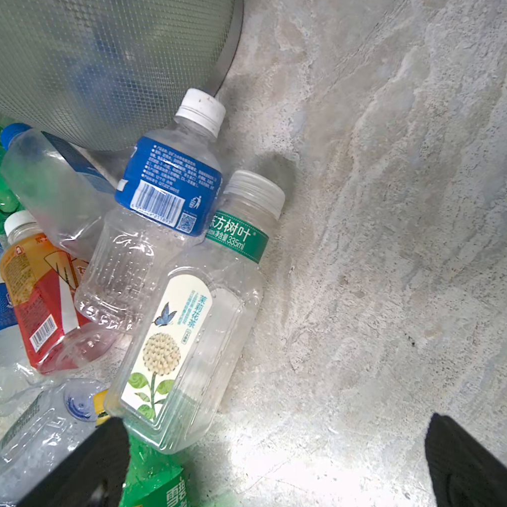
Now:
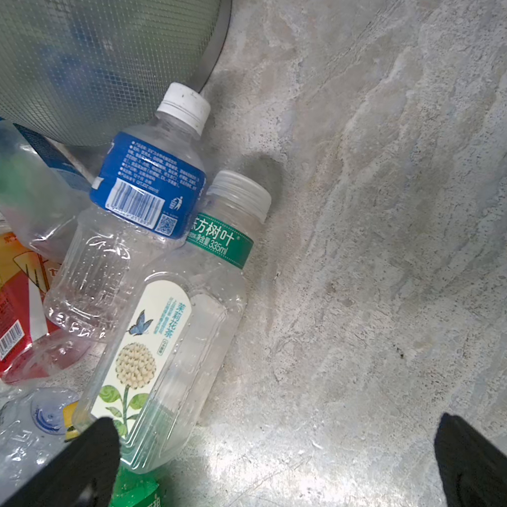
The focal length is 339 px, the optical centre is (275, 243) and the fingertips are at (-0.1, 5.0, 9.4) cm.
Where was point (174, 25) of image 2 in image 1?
[190, 34]
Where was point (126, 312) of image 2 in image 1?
[150, 306]
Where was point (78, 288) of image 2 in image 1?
[106, 283]
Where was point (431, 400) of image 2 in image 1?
[442, 385]
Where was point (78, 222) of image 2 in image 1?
[104, 222]
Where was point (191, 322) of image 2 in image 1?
[212, 313]
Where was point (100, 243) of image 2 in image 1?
[126, 241]
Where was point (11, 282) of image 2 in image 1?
[43, 280]
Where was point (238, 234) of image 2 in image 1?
[255, 230]
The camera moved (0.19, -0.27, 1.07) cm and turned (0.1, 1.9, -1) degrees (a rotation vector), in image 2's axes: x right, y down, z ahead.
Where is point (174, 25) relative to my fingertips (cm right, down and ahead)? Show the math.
Same point in image 1: (190, 34)
Lens distortion: small
With the camera's turn undone = (190, 34) rotated by (-0.1, -1.9, 1) degrees = (182, 31)
Disparity in x = 182 − 174 = 8 px, too small to triangulate
Depth by eye ≈ 22.3 cm
Right of the camera ≈ -6.7 cm
Down from the camera ≈ -13.4 cm
Offset = (right, down, depth) − fingertips = (-6.7, -13.4, 22.3) − (-0.1, 5.0, 9.4) = (-6.6, -18.4, 12.9) cm
Would closing now pinch that exact spot? no
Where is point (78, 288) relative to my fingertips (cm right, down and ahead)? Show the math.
Same point in image 1: (106, 283)
Lens distortion: small
With the camera's turn undone = (106, 283) rotated by (-0.1, -1.9, 1) degrees = (91, 281)
Disparity in x = 91 − 78 = 13 px
Pixels from centre = 91 − 275 = -184 px
Depth = (focal length × move right − pixels from centre × move ahead) ÷ disparity = (339 × 0.19 − (-184) × 1.07) ÷ 13 = (64.41 − (-196.88)) ÷ 13 = 261.29 ÷ 13 = 20.1 cm
Right of the camera ≈ -11.7 cm
Down from the camera ≈ 2.5 cm
Offset = (right, down, depth) − fingertips = (-11.7, 2.5, 20.1) − (-0.1, 5.0, 9.4) = (-11.6, -2.5, 10.7) cm
Would closing now pinch that exact spot? no
